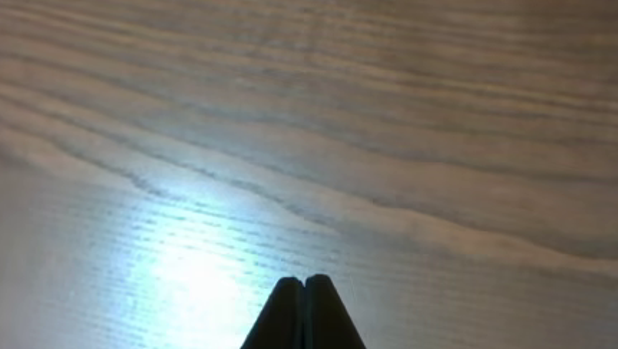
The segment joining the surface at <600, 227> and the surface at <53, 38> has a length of 11 inches.
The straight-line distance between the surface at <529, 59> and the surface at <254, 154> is 5 inches.
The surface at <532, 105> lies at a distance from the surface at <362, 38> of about 3 inches.
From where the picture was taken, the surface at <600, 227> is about 9 inches away.
